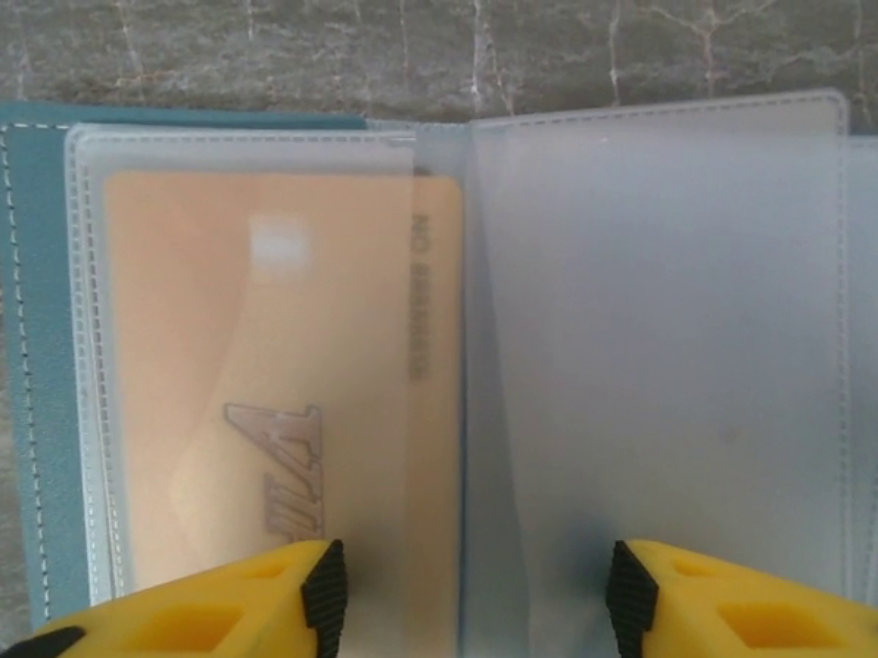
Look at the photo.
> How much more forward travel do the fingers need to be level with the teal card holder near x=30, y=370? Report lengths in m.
approximately 0.019 m
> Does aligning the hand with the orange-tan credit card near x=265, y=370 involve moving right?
nope
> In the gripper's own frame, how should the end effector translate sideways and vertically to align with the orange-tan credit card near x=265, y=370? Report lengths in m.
0.034 m left, then 0.029 m up
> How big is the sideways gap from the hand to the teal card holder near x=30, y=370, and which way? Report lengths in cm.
7.8 cm left
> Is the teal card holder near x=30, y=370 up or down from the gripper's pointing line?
up
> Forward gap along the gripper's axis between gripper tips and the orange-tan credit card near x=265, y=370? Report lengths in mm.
approximately 12 mm
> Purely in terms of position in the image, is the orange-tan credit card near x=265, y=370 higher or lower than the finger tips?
higher
